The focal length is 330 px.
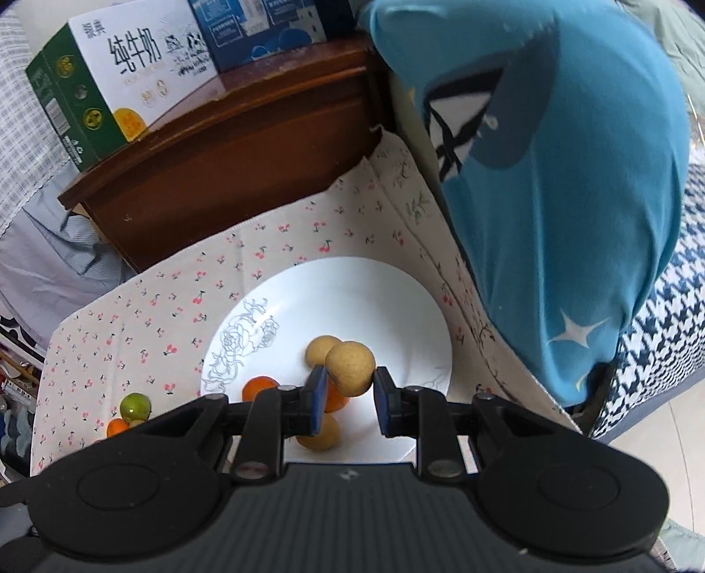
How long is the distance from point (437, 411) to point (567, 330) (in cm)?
7.9

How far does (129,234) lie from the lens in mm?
424

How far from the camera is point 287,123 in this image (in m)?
0.333

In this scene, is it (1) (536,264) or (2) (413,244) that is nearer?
(1) (536,264)

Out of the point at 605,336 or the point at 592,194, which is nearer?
the point at 592,194

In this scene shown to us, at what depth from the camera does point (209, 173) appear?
1.213ft

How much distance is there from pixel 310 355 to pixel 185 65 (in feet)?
1.694

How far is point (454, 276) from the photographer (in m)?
0.215

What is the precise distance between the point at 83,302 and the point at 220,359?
575mm

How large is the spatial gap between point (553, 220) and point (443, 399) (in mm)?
68

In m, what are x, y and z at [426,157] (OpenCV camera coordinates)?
(0.064, -0.114, 0.247)

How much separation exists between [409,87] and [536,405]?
22.7 cm

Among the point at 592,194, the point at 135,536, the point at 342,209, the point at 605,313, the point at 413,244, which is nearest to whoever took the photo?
the point at 135,536

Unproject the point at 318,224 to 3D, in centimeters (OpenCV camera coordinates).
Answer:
(-3.4, -8.1, 36.7)

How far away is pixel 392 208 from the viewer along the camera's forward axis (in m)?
0.296

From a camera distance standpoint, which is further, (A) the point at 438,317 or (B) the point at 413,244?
(B) the point at 413,244

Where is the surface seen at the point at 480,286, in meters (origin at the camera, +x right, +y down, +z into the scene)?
(0.070, -0.005, 0.166)

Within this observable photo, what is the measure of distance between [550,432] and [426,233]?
0.673 feet

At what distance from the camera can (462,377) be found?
213mm

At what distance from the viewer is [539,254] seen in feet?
0.335

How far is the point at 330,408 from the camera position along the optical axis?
0.212 meters

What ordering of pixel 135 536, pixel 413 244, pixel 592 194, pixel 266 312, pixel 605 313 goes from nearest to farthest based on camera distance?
pixel 135 536 → pixel 592 194 → pixel 605 313 → pixel 413 244 → pixel 266 312

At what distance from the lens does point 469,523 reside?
0.041 meters
